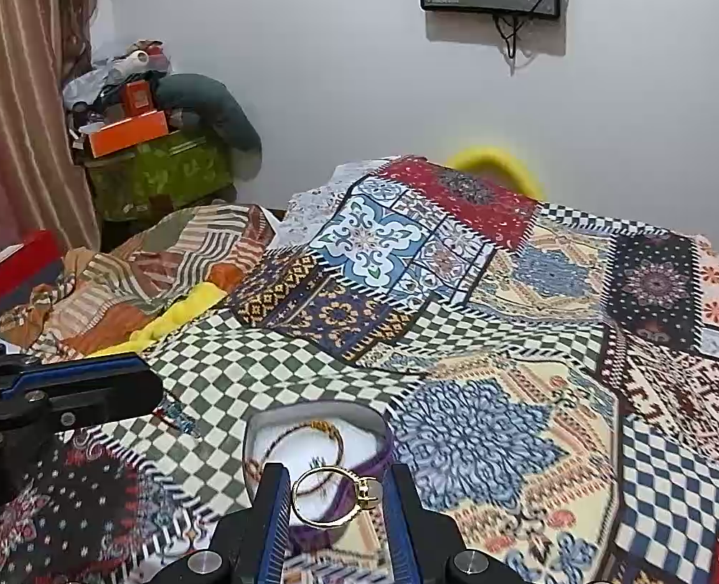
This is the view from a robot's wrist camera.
camera-nearest of the spot at pixel x=296, y=476 and the spot at pixel x=419, y=137 = spot at pixel x=296, y=476
the spot at pixel x=169, y=44 → the spot at pixel x=146, y=408 length (cm) = 199.2
extra camera distance the spot at pixel x=311, y=37 compared to the spot at pixel x=77, y=514 (cm) = 111.9
further back: the spot at pixel x=169, y=44 or the spot at pixel x=411, y=186 = spot at pixel x=169, y=44
the spot at pixel x=146, y=408 distance to camera (cm) = 14.4
